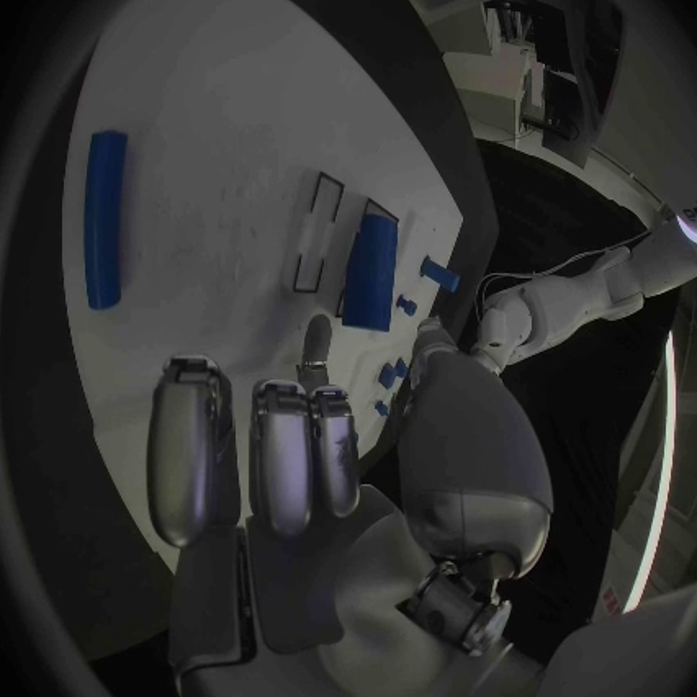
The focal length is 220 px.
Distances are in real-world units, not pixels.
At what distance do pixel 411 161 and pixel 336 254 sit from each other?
0.345 feet

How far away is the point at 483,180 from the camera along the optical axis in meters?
0.295

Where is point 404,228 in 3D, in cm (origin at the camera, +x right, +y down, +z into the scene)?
(5.2, -9.0, 18.9)

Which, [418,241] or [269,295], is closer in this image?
[269,295]

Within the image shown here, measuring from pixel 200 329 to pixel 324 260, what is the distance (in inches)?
3.07

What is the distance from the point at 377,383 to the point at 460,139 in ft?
0.890

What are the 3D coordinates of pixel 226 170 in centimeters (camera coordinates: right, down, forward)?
(-5.5, -6.5, 7.9)

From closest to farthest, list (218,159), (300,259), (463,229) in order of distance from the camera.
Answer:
(218,159) → (300,259) → (463,229)

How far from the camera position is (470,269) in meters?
0.425

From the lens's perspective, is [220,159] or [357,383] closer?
[220,159]

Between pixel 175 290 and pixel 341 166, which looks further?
pixel 341 166

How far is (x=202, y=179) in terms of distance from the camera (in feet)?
0.240

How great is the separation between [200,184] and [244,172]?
0.021 metres

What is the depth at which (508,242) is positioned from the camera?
96.1 centimetres

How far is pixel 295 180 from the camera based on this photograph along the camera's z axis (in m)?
0.105

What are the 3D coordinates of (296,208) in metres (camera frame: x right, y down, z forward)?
(-0.029, -0.063, 0.114)

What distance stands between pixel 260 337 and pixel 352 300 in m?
0.062

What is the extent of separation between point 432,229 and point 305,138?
0.177m

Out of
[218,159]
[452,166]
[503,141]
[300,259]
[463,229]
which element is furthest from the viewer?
[503,141]

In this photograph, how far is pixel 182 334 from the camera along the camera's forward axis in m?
0.094

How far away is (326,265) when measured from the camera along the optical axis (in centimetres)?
13.2

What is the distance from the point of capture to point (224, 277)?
0.332 feet

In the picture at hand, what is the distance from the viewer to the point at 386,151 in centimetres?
13.7
